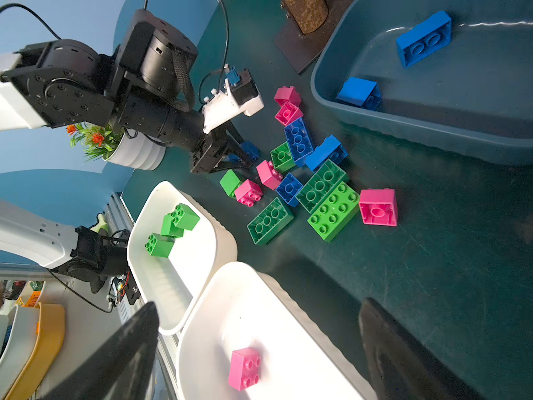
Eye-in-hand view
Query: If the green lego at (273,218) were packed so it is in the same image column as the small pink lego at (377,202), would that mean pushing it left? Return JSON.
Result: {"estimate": "no"}
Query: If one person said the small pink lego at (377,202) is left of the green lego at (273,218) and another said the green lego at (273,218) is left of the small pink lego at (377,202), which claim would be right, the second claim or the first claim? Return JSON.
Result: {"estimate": "the second claim"}
